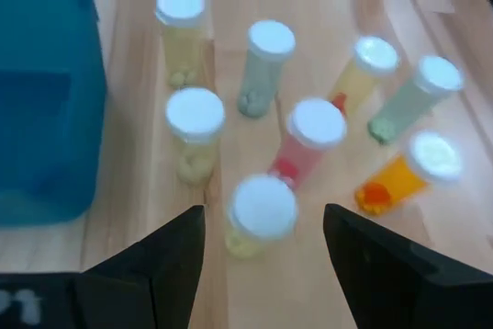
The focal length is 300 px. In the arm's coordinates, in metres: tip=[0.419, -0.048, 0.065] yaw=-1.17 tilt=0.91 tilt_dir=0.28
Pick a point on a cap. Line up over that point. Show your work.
Cap: at (263, 205)
Spot straight below the gripper: (263, 226)
Error right in the picture ~ 0.000 m
Error up in the picture ~ 0.009 m
Picture right, in the arm's axes = (cos(yaw), sin(yaw)) = (cos(-1.17), sin(-1.17)) = (0.390, -0.921)
Picture up, in the arm's axes = (-sin(yaw), cos(yaw)) = (0.921, 0.390)
Move = error right * picture right + error up * picture up = 0.000 * (0.390, -0.921) + 0.009 * (0.921, 0.390) = (0.008, 0.004) m
Goal = tip + move = (0.419, -0.048) + (0.008, 0.004) = (0.427, -0.044) m
Length of the move = sqrt(0.008**2 + 0.004**2) = 0.009 m
Already lined up (within 0.02 m)? 0.009 < 0.02, so yes
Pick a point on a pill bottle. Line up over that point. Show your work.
Pill bottle: at (272, 40)
Spot straight below the gripper: (263, 226)
Error right in the picture ~ 0.008 m
Error up in the picture ~ 0.108 m
Picture right, in the arm's axes = (cos(yaw), sin(yaw)) = (cos(-1.17), sin(-1.17)) = (0.390, -0.921)
Picture up, in the arm's axes = (-sin(yaw), cos(yaw)) = (0.921, 0.390)
Move = error right * picture right + error up * picture up = 0.008 * (0.390, -0.921) + 0.108 * (0.921, 0.390) = (0.103, 0.035) m
Goal = tip + move = (0.419, -0.048) + (0.103, 0.035) = (0.522, -0.013) m
Length of the move = sqrt(0.103**2 + 0.035**2) = 0.109 m
Already lined up (within 0.02 m)? 0.109 >= 0.02, so no
